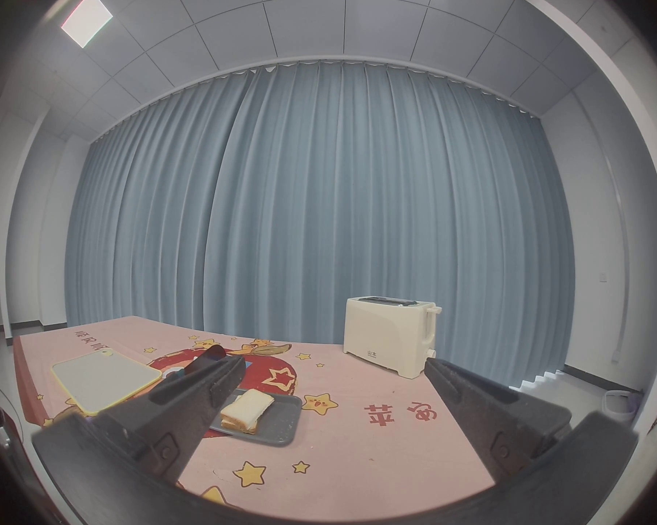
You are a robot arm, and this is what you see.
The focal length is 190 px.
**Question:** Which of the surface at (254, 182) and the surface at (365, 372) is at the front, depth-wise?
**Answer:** surface at (365, 372)

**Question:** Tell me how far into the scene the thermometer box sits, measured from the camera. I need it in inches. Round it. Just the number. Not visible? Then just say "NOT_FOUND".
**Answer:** NOT_FOUND

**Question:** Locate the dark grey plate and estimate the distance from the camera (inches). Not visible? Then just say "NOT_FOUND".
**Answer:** (281, 426), 8 in

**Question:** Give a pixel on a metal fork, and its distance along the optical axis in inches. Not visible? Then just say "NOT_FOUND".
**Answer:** NOT_FOUND

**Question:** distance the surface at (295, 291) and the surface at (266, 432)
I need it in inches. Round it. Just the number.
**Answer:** 35

